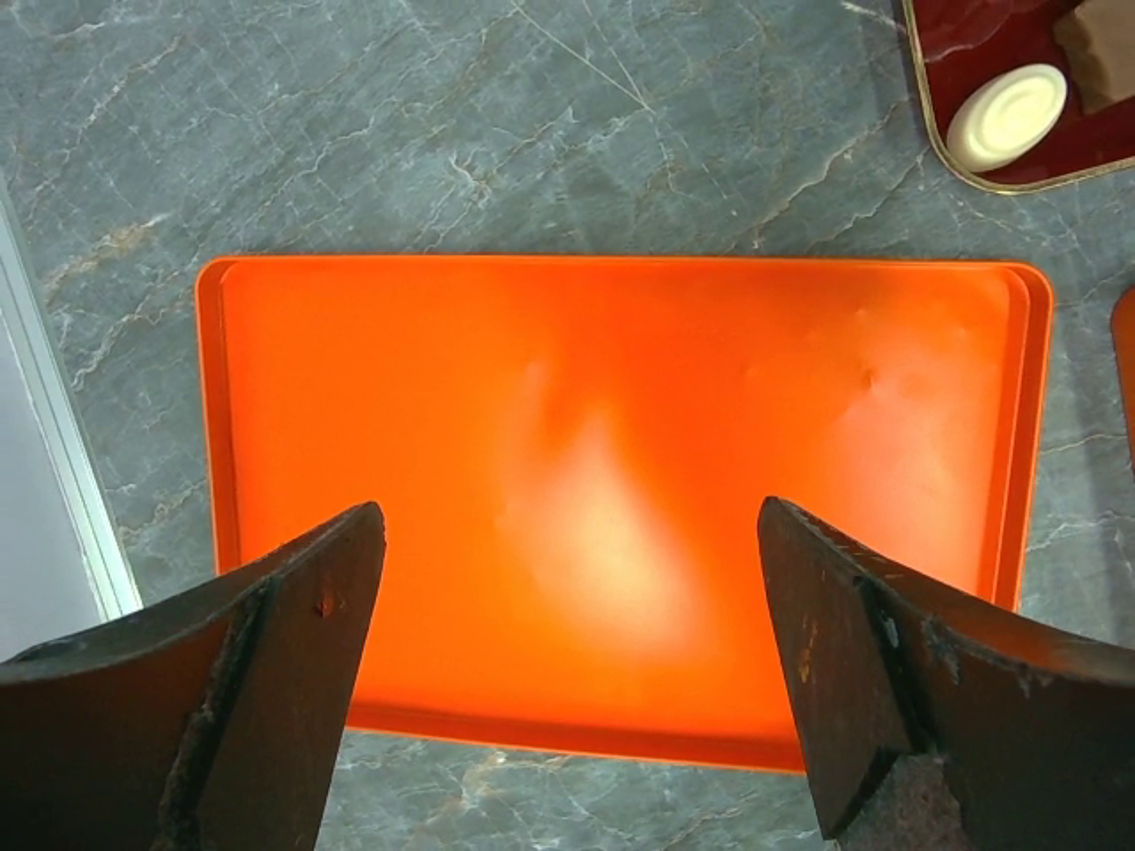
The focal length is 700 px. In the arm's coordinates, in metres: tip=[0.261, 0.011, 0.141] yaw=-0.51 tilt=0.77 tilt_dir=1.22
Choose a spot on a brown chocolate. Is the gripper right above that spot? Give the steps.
Brown chocolate: pixel (1093, 34)
Where the gripper would land: (625, 434)
Gap right in the picture ≈ 0.150 m
Gap up in the picture ≈ 0.132 m
Picture right, in the arm's axes = (cos(yaw), sin(yaw)) = (cos(-0.51), sin(-0.51)) = (0.873, -0.488)
Picture up, in the arm's axes = (-sin(yaw), cos(yaw)) = (0.488, 0.873)
Move = gap right × picture right + gap up × picture up = 0.150 × (0.873, -0.488) + 0.132 × (0.488, 0.873) = (0.195, 0.042) m
Target = tip + move = (0.261, 0.011) + (0.195, 0.042) = (0.456, 0.053) m
Length of the move = √(0.195² + 0.042²) = 0.199 m
Lined up (within 0.02 m)? 0.199 ≥ 0.02, so no
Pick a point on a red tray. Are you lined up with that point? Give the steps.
Red tray: pixel (570, 429)
Where the gripper would land: (625, 434)
Gap right in the picture ≈ -0.022 m
Gap up in the picture ≈ 0.002 m
Picture right, in the arm's axes = (cos(yaw), sin(yaw)) = (cos(-0.51), sin(-0.51)) = (0.873, -0.488)
Picture up, in the arm's axes = (-sin(yaw), cos(yaw)) = (0.488, 0.873)
Move = gap right × picture right + gap up × picture up = -0.022 × (0.873, -0.488) + 0.002 × (0.488, 0.873) = (-0.018, 0.012) m
Target = tip + move = (0.261, 0.011) + (-0.018, 0.012) = (0.243, 0.023) m
Length of the move = √((-0.018)² + 0.012²) = 0.022 m
Lined up (within 0.02 m)? 0.022 ≥ 0.02, so no
